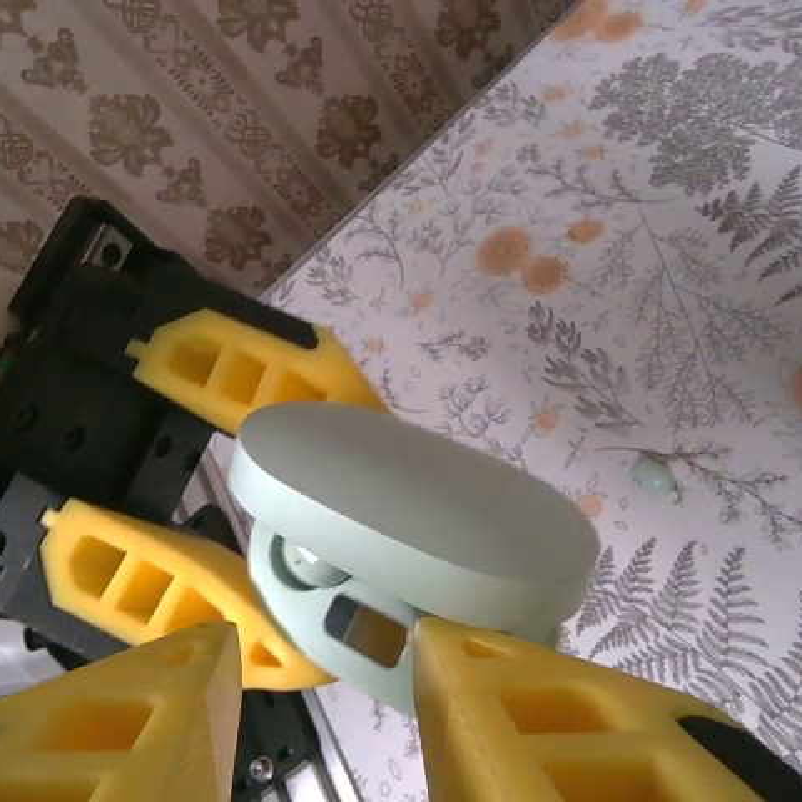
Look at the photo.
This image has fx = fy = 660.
distance camera to the case seen at (365,632):
11 centimetres
